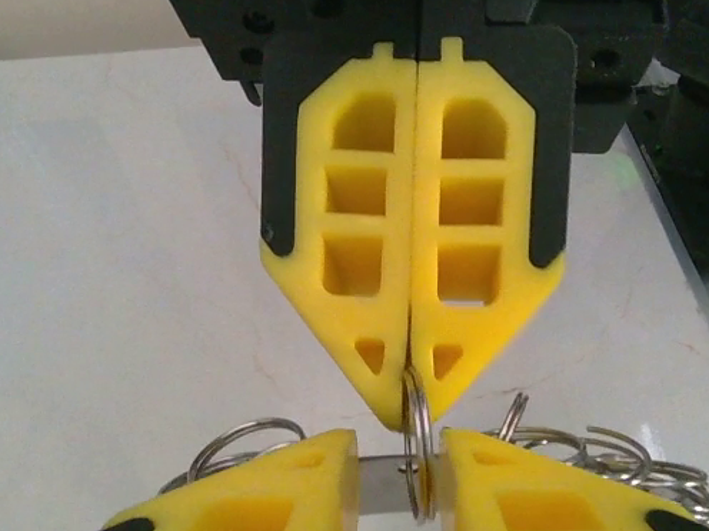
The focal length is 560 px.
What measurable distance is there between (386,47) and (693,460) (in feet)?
0.893

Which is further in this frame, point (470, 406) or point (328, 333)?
point (470, 406)

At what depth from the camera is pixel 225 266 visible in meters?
0.394

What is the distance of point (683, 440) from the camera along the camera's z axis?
275 mm

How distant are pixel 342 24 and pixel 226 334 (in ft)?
0.924

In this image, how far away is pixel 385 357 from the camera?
93 mm

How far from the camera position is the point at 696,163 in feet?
1.210

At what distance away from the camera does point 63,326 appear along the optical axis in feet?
1.233

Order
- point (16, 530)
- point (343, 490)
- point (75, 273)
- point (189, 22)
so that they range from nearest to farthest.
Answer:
1. point (343, 490)
2. point (189, 22)
3. point (16, 530)
4. point (75, 273)

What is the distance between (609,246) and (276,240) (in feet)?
1.063

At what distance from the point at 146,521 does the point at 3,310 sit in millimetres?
389

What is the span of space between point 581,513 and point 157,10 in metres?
0.719

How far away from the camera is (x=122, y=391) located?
33.7cm

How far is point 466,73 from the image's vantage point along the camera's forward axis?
0.091 m

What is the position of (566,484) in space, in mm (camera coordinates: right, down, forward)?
(27, 28, 70)

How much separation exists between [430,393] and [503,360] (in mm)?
239

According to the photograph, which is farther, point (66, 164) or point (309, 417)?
point (66, 164)

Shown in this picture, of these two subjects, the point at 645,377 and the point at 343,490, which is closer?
the point at 343,490

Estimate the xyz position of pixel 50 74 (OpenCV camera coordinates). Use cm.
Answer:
(-32.2, -20.3, 60.8)

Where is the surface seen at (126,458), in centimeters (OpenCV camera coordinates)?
(-12.1, 10.3, 30.9)

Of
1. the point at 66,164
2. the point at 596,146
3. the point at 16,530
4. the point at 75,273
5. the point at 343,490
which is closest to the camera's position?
the point at 343,490

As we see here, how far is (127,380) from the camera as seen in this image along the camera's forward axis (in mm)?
342

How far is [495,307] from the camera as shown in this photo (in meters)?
0.091
